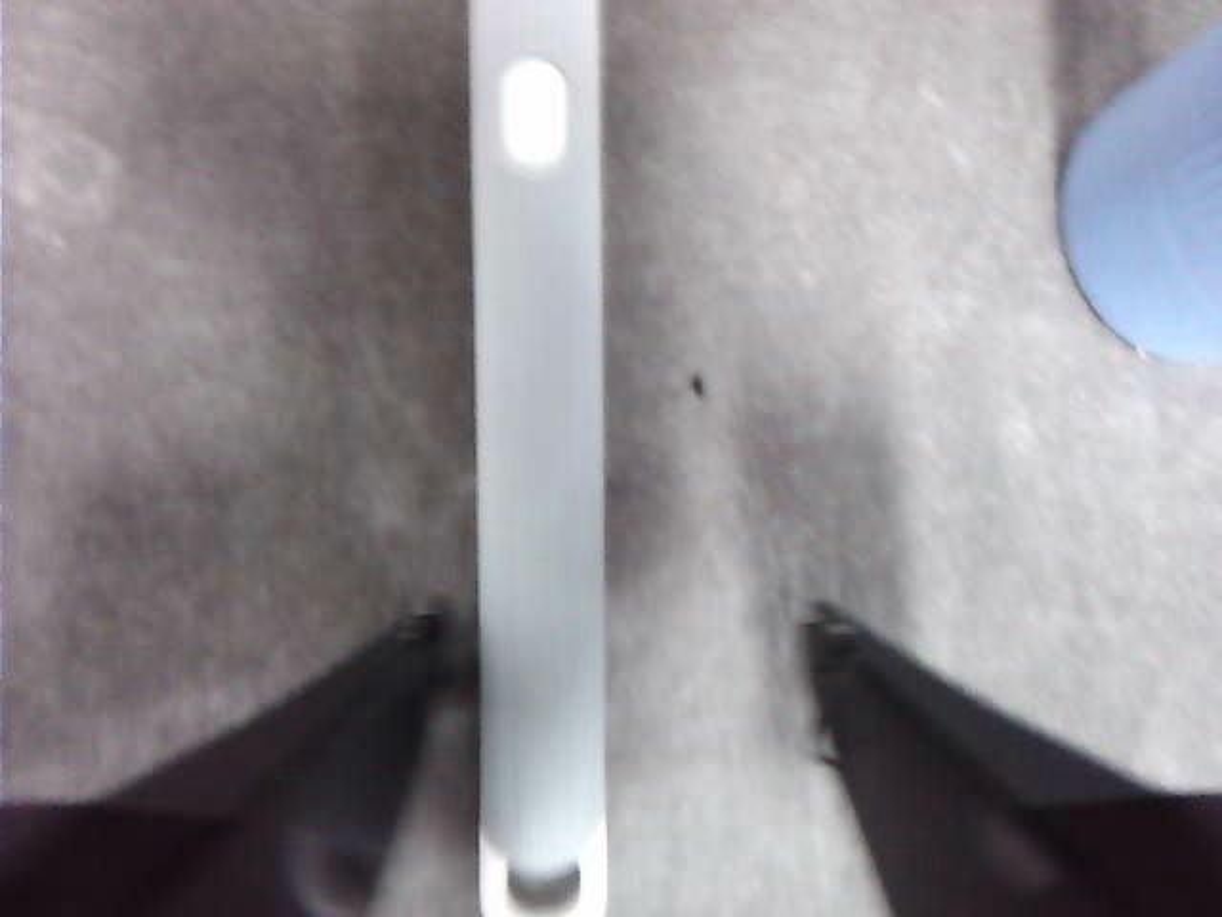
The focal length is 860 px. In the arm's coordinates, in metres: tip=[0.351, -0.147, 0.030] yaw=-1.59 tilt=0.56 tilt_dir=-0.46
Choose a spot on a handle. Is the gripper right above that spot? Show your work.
Handle: pixel (537, 461)
Where the gripper would land: (600, 657)
Gap right in the image ≈ -0.015 m
Gap up in the image ≈ 0.029 m
Image right, in the arm's axes = (cos(yaw), sin(yaw)) = (cos(-1.59), sin(-1.59)) = (-0.019, -1.000)
Image up, in the arm's axes = (-sin(yaw), cos(yaw)) = (1.000, -0.019)
Move = gap right × image right + gap up × image up = -0.015 × (-0.019, -1.000) + 0.029 × (1.000, -0.019) = (0.029, 0.014) m
New position = tip + move = (0.351, -0.147) + (0.029, 0.014) = (0.380, -0.133) m
Distance to move = √(0.029² + 0.014²) = 0.032 m
Lined up (within 0.02 m)? 0.032 ≥ 0.02, so no
